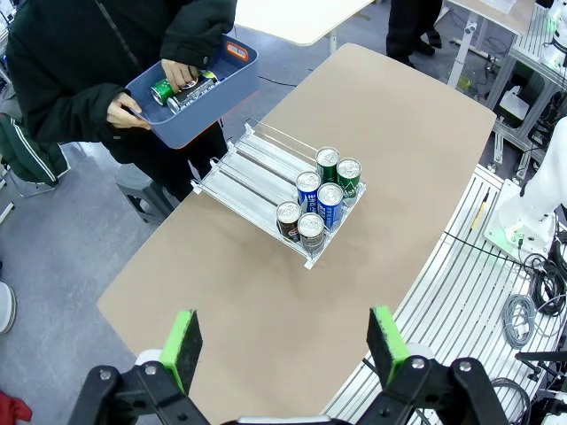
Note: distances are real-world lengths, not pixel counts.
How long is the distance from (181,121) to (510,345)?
101.2 cm

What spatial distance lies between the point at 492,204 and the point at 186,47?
3.173ft

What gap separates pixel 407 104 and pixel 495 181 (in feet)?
1.30

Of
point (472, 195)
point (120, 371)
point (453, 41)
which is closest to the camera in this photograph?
point (472, 195)

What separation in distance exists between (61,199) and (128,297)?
1.86 m

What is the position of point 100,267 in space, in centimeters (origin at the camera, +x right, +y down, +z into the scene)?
(-114.8, 33.3, 174.8)

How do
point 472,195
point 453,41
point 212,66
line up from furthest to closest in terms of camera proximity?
point 453,41 → point 472,195 → point 212,66

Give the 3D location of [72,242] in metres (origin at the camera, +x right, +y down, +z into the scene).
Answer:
(-1.454, 0.189, 1.847)

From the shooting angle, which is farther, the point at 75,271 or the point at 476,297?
the point at 75,271

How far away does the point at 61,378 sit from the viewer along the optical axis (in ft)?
4.72

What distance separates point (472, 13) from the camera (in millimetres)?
1224

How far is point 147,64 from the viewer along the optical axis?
0.68m

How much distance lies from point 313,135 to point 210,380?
683 mm

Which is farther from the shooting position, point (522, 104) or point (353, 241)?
point (522, 104)

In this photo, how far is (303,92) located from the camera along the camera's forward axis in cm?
94.4

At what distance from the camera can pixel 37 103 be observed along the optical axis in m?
0.54

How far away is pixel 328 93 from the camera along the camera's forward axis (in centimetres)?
93.2

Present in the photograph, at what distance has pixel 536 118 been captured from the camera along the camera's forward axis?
141.7 centimetres

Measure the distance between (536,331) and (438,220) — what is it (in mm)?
481

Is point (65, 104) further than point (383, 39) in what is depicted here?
No

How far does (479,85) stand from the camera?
205.1cm

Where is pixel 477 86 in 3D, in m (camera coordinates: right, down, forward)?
(1.525, -1.014, 2.052)

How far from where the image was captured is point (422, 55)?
2225 mm
